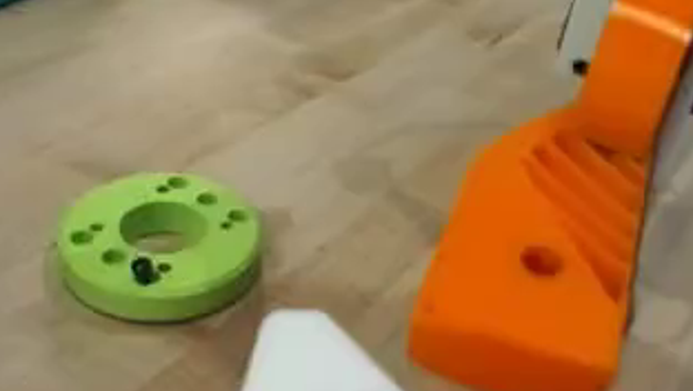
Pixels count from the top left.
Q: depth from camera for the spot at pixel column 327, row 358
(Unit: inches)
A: 6.6 in
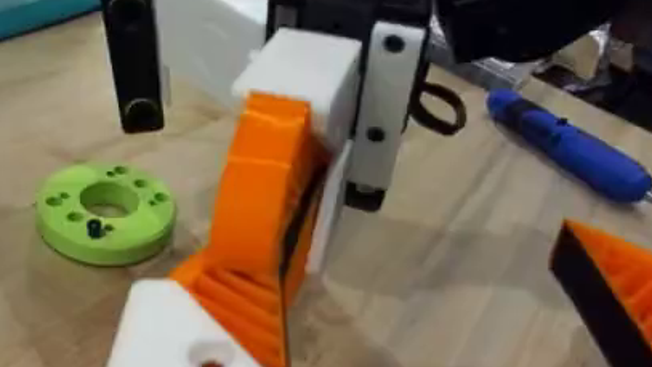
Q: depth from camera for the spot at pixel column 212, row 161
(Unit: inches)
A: 19.1 in
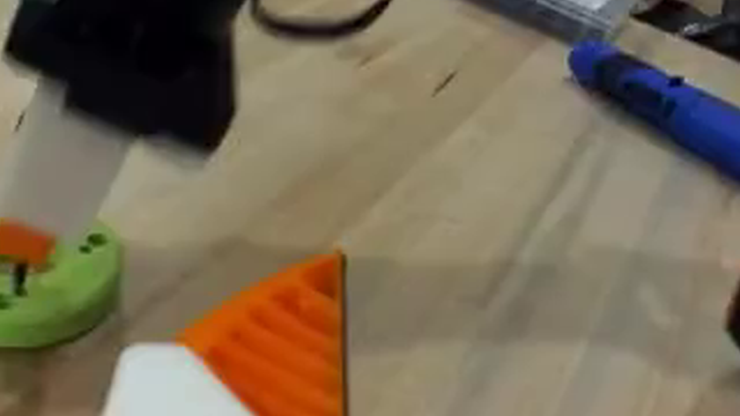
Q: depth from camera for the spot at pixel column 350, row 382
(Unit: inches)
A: 15.1 in
